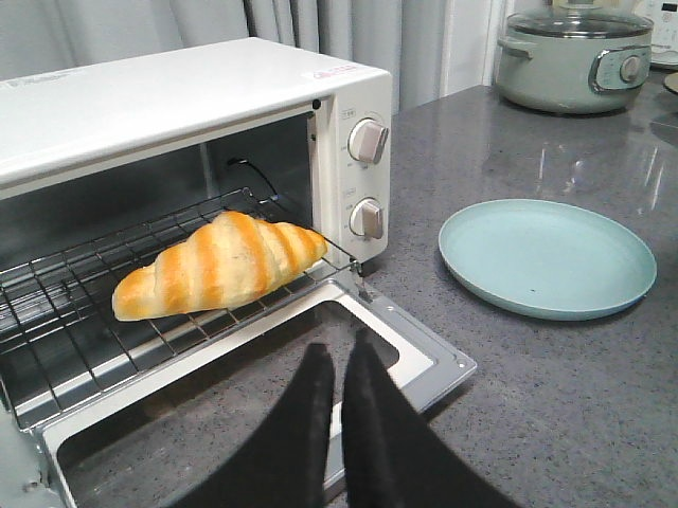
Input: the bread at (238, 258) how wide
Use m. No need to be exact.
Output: 0.06 m or so.
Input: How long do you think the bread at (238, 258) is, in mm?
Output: Best guess, 137 mm.
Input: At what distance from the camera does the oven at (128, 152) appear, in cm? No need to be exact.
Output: I'd say 31 cm.
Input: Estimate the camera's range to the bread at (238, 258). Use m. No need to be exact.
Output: Somewhere near 0.35 m.
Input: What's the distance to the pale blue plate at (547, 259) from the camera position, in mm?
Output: 530 mm from the camera.
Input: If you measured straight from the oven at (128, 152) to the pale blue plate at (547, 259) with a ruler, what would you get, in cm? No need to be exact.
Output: About 41 cm apart.
